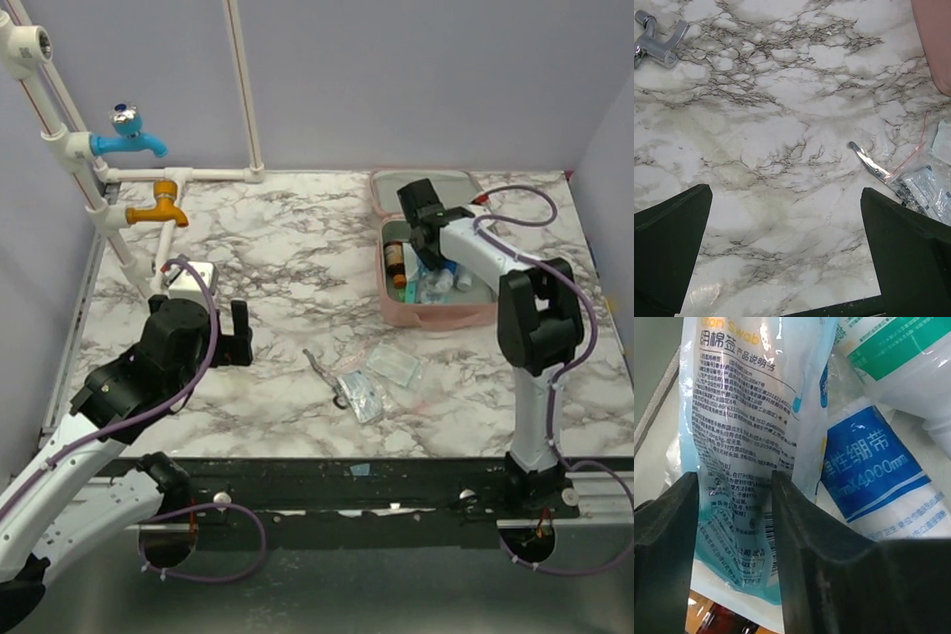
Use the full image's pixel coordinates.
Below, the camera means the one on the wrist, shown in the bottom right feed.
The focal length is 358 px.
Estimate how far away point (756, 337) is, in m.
0.115
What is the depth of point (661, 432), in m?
0.211
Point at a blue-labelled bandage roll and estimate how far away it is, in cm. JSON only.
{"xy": [874, 469], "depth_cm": 12.5}
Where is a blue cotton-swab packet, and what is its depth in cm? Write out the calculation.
Pixel: (747, 351)
Edges: (679, 409), (829, 426)
Span in pixels = √((829 − 679)² + (426 − 409)²) = 151 px
Real span ≈ 5.3 cm
Distance = focal length × real span / span in pixels = 358 × 5.3 / 151 = 12.6 cm
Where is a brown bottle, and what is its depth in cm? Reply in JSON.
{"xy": [729, 628], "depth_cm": 16.7}
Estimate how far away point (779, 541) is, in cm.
10.7
